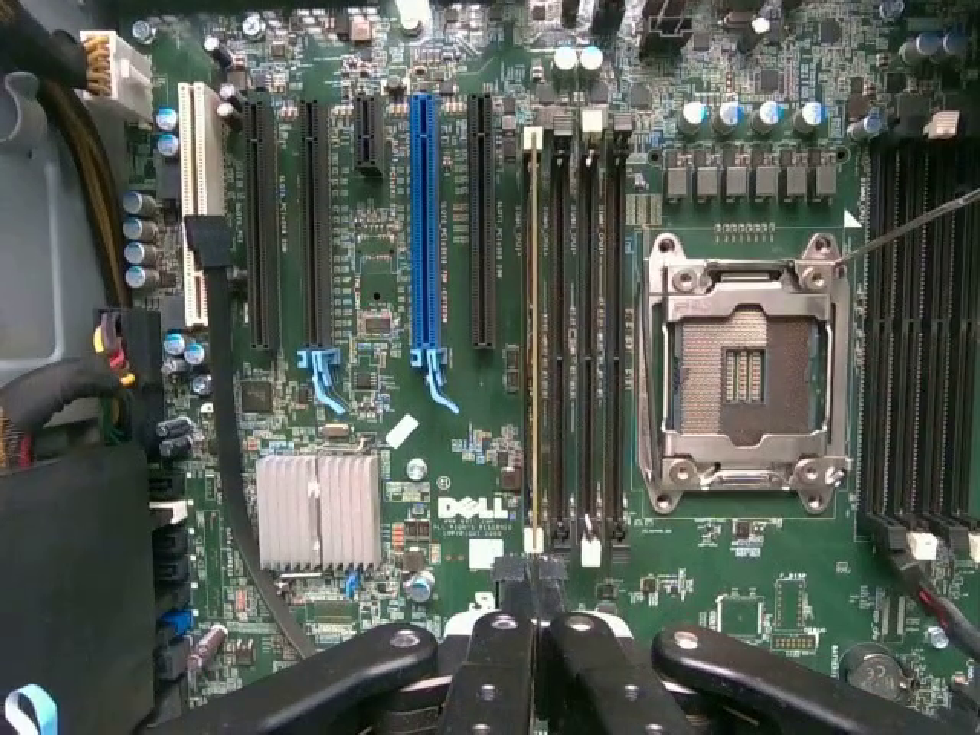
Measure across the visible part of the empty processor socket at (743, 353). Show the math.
Real size: about 8.3 cm
Opposite edges: (742, 488), (745, 260)
Size in the image = sqrt((745 - 742)^2 + (488 - 260)^2) = 228 px
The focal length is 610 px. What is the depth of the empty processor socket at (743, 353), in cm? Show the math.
Distance from the camera = focal length * real size / size in the image = 610 * 8.3 / 228 = 22.2 cm
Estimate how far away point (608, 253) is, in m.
0.217
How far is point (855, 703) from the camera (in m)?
0.084
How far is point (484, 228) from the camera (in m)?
0.218
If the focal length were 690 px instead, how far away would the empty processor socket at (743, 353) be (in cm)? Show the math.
Distance from the camera = focal length * real size / size in the image = 690 * 8.3 / 228 = 25.1 cm
